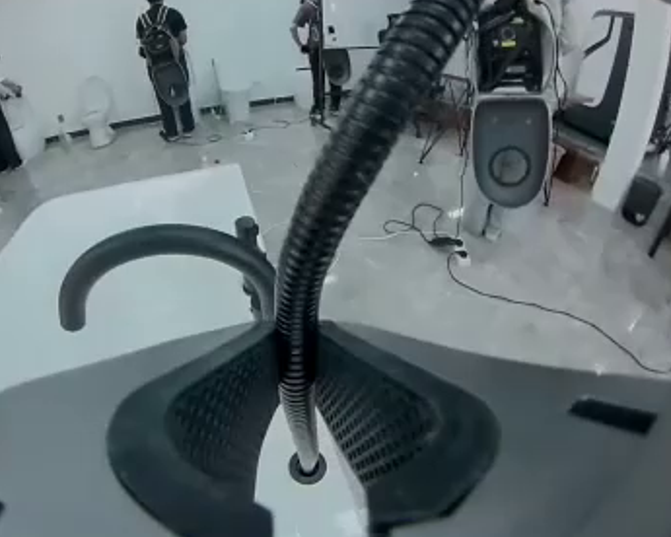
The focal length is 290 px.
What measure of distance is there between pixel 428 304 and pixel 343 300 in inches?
13.73

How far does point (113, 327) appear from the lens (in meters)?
0.840

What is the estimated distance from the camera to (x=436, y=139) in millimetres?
2540

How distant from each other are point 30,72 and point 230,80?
263.8 cm

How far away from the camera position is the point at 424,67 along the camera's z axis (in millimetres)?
62

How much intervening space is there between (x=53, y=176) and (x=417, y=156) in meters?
3.423

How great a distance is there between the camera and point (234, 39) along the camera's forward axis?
2.758 m

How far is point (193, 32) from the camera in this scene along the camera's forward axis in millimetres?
2494

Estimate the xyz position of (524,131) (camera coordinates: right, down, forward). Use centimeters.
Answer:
(75.9, -48.5, 99.0)

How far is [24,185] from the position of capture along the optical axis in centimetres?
186.1

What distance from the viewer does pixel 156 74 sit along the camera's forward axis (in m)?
1.974

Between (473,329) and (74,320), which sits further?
(473,329)

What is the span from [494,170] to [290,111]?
2.856 m

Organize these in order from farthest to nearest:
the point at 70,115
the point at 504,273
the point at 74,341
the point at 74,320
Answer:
the point at 70,115 > the point at 504,273 > the point at 74,341 > the point at 74,320

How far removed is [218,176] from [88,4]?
3588 millimetres

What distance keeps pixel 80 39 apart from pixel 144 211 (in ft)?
11.417

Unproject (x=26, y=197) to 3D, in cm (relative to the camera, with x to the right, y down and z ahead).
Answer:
(-268.2, -42.6, 171.2)

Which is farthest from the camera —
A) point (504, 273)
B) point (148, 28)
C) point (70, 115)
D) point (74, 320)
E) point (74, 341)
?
point (70, 115)

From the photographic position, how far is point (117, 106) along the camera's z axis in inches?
105.19

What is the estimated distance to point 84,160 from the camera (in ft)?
7.339

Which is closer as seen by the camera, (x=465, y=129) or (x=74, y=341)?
(x=74, y=341)

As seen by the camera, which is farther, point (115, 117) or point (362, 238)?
point (115, 117)

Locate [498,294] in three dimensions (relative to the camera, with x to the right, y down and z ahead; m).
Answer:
(0.706, 0.138, 1.264)
